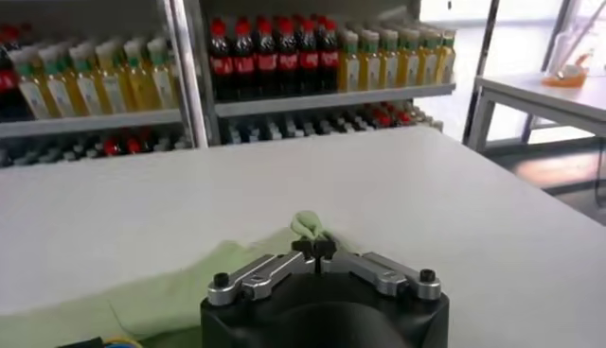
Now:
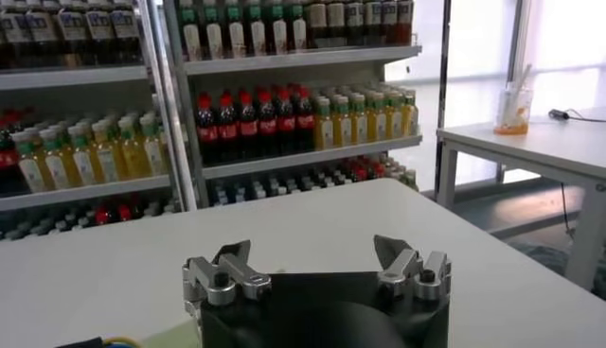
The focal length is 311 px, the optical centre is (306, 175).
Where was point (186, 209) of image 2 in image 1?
[196, 147]
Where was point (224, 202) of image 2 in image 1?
[237, 142]
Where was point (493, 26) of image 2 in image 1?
out of view
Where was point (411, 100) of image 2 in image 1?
[449, 42]
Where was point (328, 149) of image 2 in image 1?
[351, 92]
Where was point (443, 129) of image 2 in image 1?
[483, 76]
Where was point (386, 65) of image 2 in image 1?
[423, 1]
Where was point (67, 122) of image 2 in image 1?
[68, 43]
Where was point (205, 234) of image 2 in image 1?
[221, 174]
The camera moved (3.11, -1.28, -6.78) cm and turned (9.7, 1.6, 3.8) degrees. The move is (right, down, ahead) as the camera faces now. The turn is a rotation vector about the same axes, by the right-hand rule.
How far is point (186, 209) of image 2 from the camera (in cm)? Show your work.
Match in image 1: (196, 147)
Lens distortion: small
Without the rotation = (196, 147) rotated by (-9.7, -1.6, -3.8) degrees = (186, 207)
Disparity in y = 207 - 209 = -2 px, too small to triangulate
Depth by eye ≈ 102.6 cm
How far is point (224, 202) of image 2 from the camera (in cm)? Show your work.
Match in image 1: (237, 142)
Lens distortion: small
Without the rotation = (237, 142) rotated by (-9.7, -1.6, -3.8) degrees = (228, 200)
Disparity in x = 228 - 224 = 4 px, too small to triangulate
Depth by eye ≈ 121.9 cm
